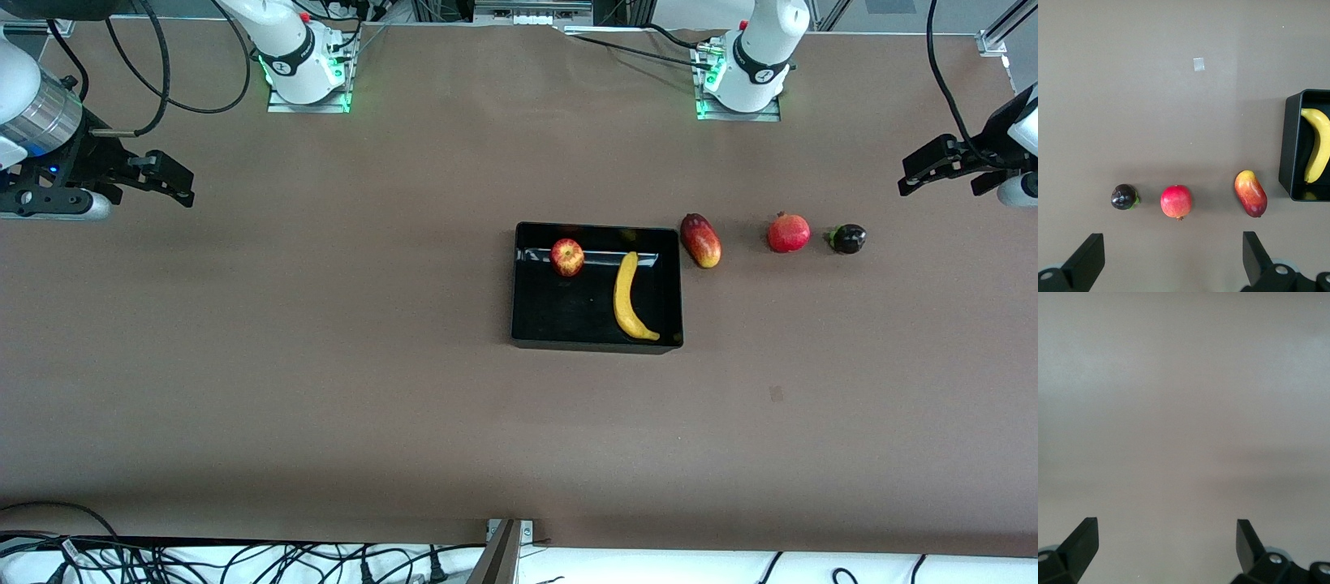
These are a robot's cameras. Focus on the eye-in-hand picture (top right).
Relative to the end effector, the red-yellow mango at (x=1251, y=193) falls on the right.
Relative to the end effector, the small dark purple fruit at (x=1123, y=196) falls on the left.
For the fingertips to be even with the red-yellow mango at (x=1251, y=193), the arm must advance 39 centimetres.
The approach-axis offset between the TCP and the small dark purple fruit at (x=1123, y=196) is 39 centimetres.
